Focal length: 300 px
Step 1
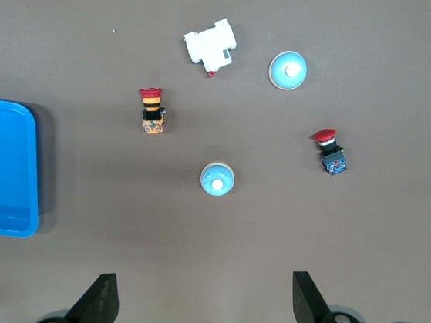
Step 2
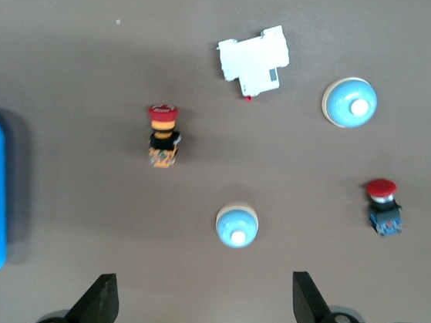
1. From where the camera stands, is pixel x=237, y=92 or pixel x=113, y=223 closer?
pixel x=237, y=92
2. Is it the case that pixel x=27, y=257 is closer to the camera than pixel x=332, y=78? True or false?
false
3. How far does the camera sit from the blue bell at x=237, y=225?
about 41.8cm
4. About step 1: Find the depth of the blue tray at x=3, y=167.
about 58.7cm
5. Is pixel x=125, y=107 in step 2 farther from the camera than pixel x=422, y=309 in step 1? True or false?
false
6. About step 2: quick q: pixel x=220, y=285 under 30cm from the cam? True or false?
false
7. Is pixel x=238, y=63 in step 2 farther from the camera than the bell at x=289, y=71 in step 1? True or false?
false
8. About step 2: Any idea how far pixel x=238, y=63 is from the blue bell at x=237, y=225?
about 21.5cm
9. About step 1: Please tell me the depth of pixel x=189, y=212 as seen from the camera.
about 59.4cm
